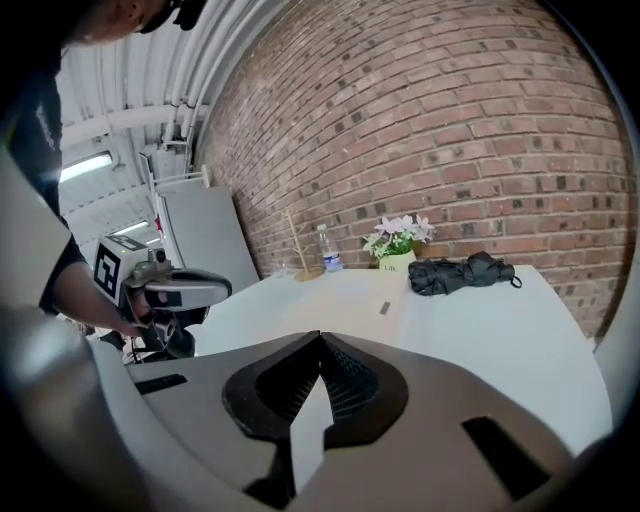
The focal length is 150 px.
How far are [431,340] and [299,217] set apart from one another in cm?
73.8

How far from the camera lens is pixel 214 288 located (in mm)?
158

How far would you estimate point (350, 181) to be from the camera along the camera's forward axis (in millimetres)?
545

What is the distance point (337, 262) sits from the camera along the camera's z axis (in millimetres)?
549

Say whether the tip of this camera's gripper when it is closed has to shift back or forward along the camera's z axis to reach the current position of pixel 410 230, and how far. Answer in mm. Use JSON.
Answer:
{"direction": "forward", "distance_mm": 283}

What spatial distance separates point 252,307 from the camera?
1.881 ft

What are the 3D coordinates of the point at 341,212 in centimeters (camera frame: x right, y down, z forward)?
(8.6, -19.1, 62.0)

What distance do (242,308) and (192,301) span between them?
20.28 inches

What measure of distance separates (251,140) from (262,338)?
1.116 metres

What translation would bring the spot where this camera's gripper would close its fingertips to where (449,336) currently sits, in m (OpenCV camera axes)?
(0.236, 0.088, 0.096)

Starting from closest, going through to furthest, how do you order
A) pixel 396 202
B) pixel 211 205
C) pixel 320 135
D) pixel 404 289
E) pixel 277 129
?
pixel 404 289, pixel 396 202, pixel 320 135, pixel 277 129, pixel 211 205

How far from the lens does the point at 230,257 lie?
3.417ft

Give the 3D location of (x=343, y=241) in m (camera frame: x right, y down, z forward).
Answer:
(0.099, -0.072, 0.666)

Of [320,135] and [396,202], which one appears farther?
[320,135]

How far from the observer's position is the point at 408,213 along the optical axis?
46.1 centimetres

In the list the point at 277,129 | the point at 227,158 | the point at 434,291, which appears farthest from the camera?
the point at 227,158

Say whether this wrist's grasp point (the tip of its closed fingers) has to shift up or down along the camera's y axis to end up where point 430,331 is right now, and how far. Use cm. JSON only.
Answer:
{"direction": "down", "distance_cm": 8.7}

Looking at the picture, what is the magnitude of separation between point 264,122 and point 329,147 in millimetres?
518

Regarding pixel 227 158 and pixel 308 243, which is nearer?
pixel 308 243

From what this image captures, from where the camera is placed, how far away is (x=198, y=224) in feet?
2.829

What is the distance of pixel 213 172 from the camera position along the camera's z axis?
1.309 metres

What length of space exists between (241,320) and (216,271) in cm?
66.2

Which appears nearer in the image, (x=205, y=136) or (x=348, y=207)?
(x=348, y=207)

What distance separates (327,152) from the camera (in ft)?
1.805

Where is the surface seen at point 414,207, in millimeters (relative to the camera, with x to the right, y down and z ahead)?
(310, -167, 442)

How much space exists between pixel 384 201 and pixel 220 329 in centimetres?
75.6

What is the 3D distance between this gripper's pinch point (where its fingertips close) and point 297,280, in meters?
0.621
